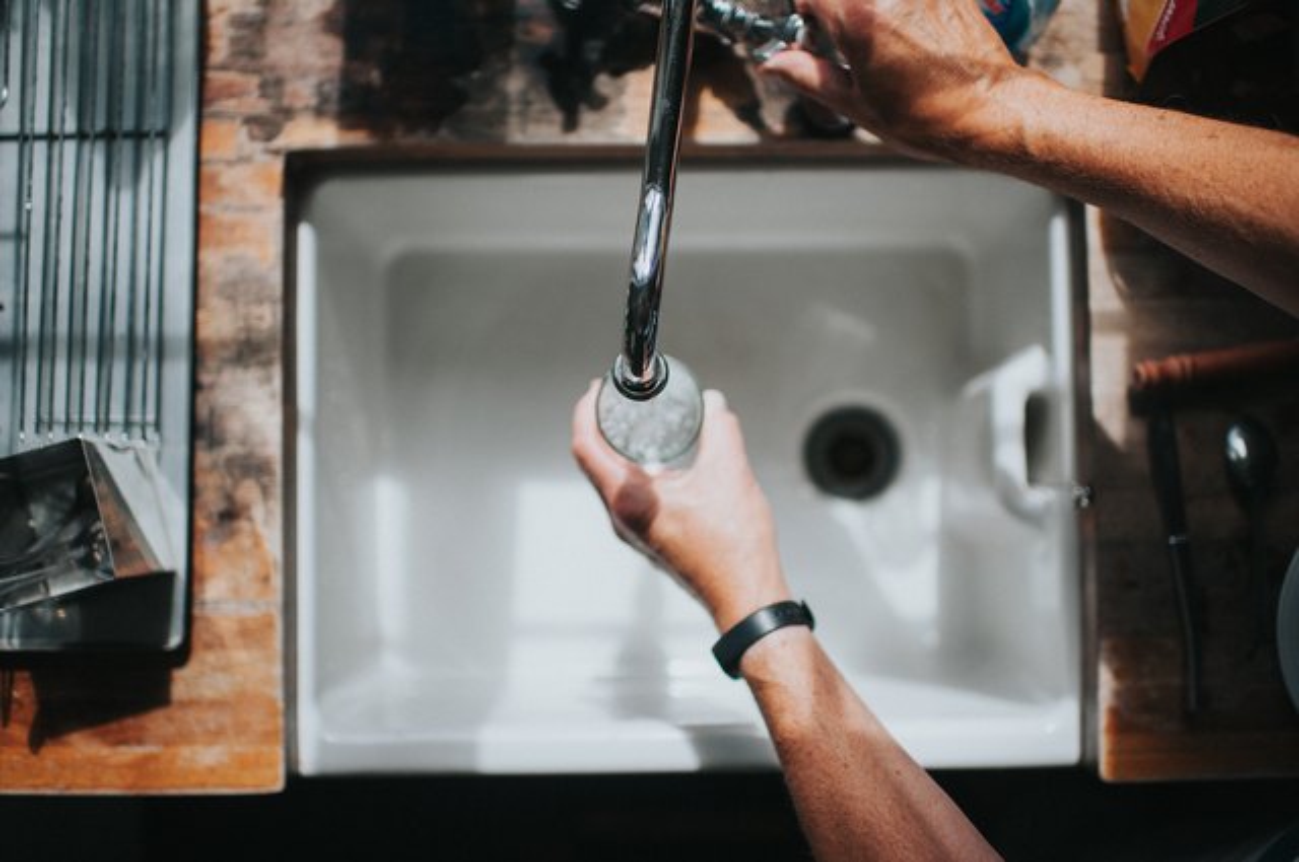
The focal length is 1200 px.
| true width of the black wristwatch | 0.6 inches |
| the sink basin at pixel (825, 402) to the drain strainer at pixel (851, 453) straight line | 1.8 inches |
| the sink basin width across | 23.5 inches |
